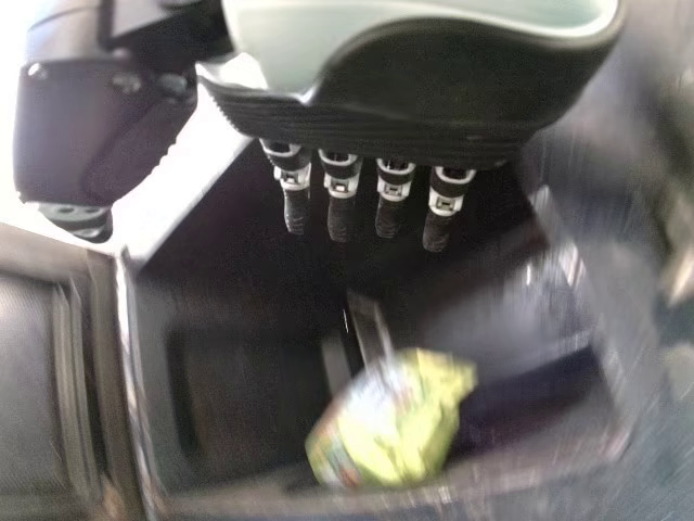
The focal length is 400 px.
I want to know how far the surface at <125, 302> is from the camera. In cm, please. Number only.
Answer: 30.0
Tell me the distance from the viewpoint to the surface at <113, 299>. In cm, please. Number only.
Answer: 29.8
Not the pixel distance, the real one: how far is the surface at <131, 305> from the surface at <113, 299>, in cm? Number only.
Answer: 1.9
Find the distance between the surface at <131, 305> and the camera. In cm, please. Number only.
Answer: 30.0
